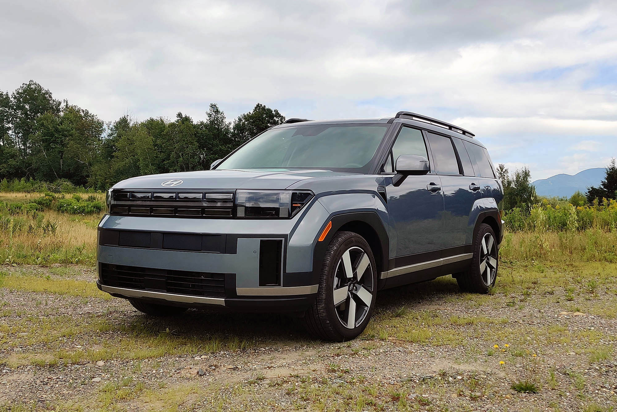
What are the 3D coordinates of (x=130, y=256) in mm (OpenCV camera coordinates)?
(-1342, 383, 3980)

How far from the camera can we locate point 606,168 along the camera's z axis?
53719 millimetres

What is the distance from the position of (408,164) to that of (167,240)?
2199mm

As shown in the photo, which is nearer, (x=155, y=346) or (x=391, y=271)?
(x=155, y=346)

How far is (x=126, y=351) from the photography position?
388 centimetres

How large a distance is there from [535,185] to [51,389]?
51.9m

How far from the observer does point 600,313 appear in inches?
214

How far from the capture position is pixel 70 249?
9.86 meters

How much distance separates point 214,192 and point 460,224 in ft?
10.7

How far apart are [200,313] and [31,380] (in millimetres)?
2097

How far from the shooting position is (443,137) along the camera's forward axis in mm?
6199

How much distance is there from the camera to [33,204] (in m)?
24.2

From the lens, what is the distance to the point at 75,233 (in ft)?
38.6

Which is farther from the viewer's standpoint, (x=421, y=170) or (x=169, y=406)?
(x=421, y=170)

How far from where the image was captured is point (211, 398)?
2973 mm

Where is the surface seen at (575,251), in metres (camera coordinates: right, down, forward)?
(5.01, 0.86, 9.89)

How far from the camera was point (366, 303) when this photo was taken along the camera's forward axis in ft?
14.5

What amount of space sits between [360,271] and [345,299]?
277 millimetres

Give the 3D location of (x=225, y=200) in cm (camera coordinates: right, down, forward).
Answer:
(-59, -4, 375)

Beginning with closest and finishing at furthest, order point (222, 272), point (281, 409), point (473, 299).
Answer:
1. point (281, 409)
2. point (222, 272)
3. point (473, 299)

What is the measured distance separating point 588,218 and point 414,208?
9.89 metres

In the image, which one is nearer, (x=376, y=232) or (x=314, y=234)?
(x=314, y=234)

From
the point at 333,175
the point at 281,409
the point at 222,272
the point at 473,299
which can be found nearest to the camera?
the point at 281,409
